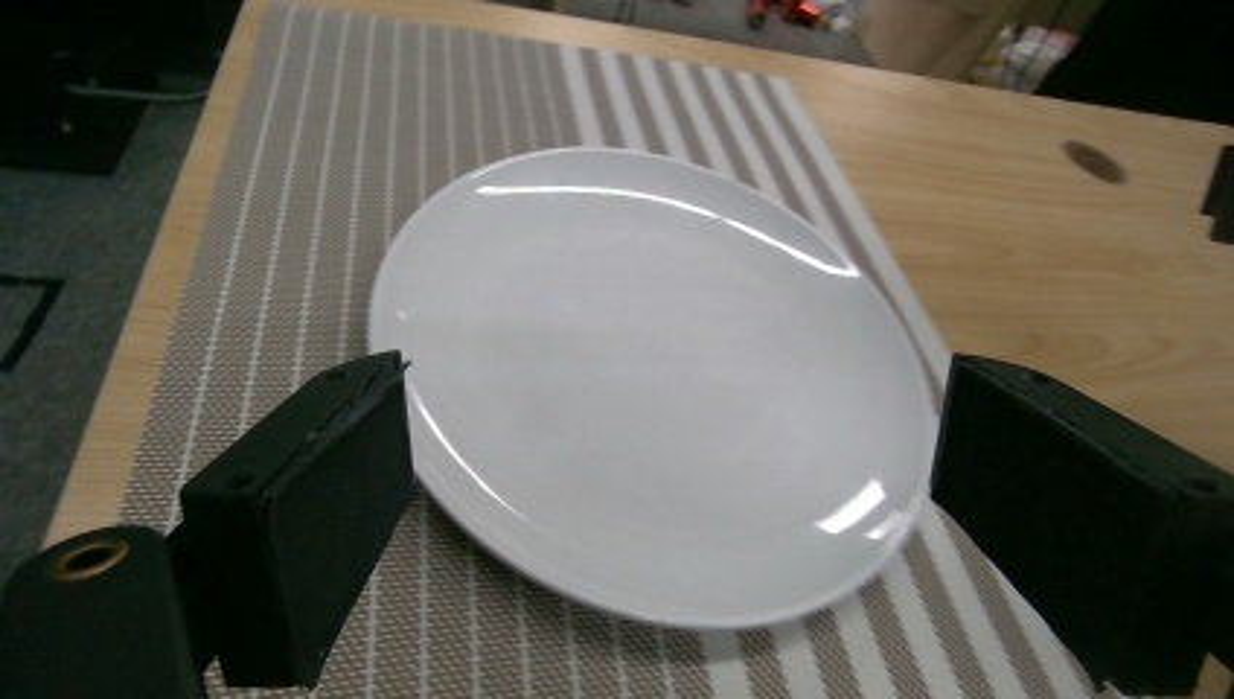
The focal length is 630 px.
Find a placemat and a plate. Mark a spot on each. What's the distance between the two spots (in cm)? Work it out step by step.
Placemat: pixel (388, 103), depth ~ 29.0 cm
Plate: pixel (673, 423), depth ~ 22.2 cm
Gap in the image plane ~ 18.7 cm
Depth gap = 29.0 - 22.2 = 6.8 cm
Total distance = sqrt(gap in the image plane**2 + depth gap**2) = sqrt(18.7**2 + 6.8**2) = 19.9 cm
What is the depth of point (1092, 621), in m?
0.071
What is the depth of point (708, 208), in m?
0.289
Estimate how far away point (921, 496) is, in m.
0.204
